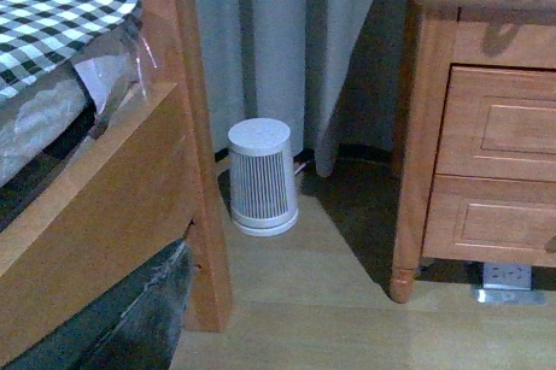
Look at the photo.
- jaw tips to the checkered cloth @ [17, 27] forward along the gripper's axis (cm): 26.1
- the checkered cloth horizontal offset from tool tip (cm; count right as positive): -23.6
